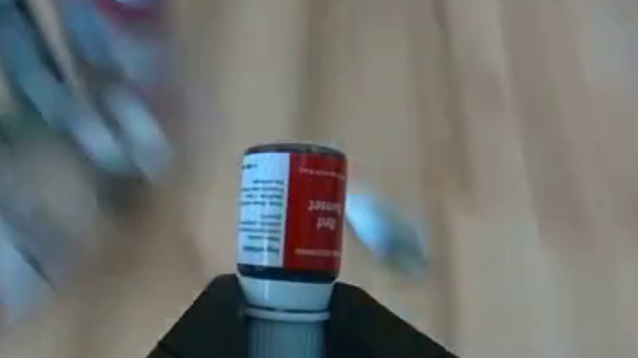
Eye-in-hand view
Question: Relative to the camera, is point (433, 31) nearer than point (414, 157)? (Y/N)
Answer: N.

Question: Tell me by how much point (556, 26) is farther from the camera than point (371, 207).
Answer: I'd say 8 centimeters.

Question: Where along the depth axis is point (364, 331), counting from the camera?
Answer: I'd say 8 centimeters.

